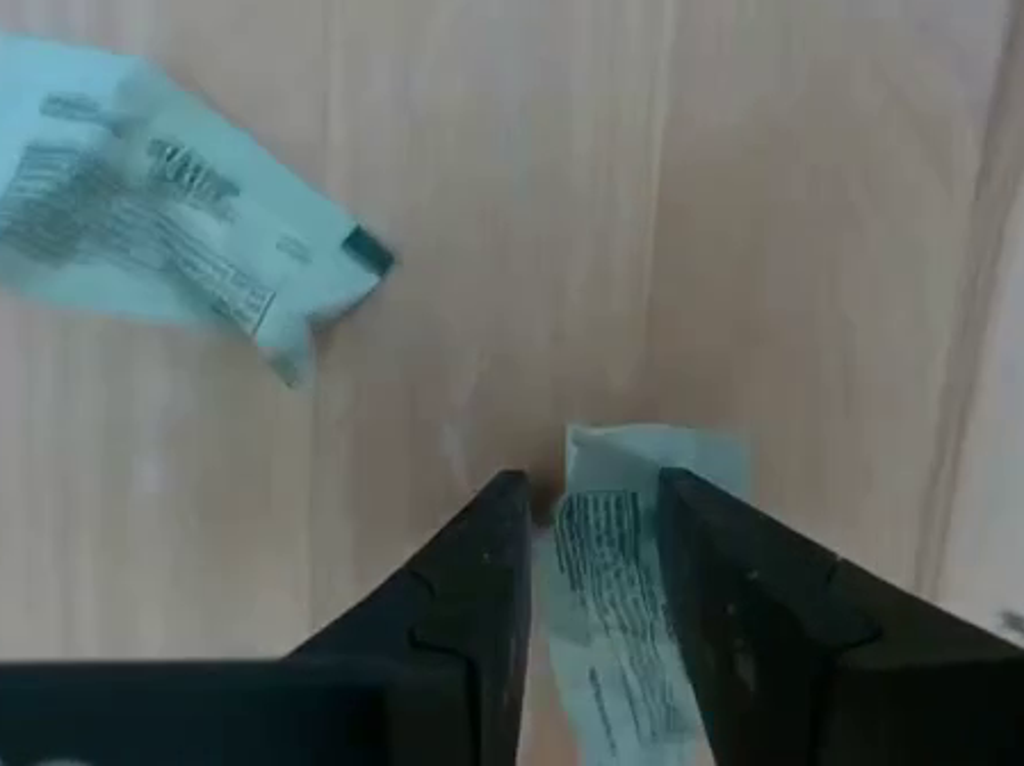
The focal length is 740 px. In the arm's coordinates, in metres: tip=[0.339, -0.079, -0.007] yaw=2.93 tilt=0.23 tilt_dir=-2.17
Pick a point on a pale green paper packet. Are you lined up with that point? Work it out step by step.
Pale green paper packet: at (628, 696)
Spot straight below the gripper: (587, 492)
Gap right in the picture ≈ 0.005 m
Gap up in the picture ≈ -0.027 m
Picture right, in the arm's axes = (cos(yaw), sin(yaw)) = (cos(2.93), sin(2.93)) = (-0.978, 0.210)
Picture up, in the arm's axes = (-sin(yaw), cos(yaw)) = (-0.210, -0.978)
Move = gap right * picture right + gap up * picture up = 0.005 * (-0.978, 0.210) + (-0.027) * (-0.210, -0.978) = (0.001, 0.027) m
Goal = tip + move = (0.339, -0.079) + (0.001, 0.027) = (0.340, -0.052) m
Length of the move = sqrt(0.001^2 + 0.027^2) = 0.027 m
Lined up (within 0.02 m)? 0.027 >= 0.02, so no
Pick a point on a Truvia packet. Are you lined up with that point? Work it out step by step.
Truvia packet: at (80, 183)
Spot straight below the gripper: (587, 492)
Gap right in the picture ≈ -0.067 m
Gap up in the picture ≈ 0.045 m
Picture right, in the arm's axes = (cos(yaw), sin(yaw)) = (cos(2.93), sin(2.93)) = (-0.978, 0.210)
Picture up, in the arm's axes = (-sin(yaw), cos(yaw)) = (-0.210, -0.978)
Move = gap right * picture right + gap up * picture up = -0.067 * (-0.978, 0.210) + 0.045 * (-0.210, -0.978) = (0.056, -0.058) m
Goal = tip + move = (0.339, -0.079) + (0.056, -0.058) = (0.395, -0.137) m
Length of the move = sqrt(0.056^2 + (-0.058)^2) = 0.081 m
Lined up (within 0.02 m)? 0.081 >= 0.02, so no
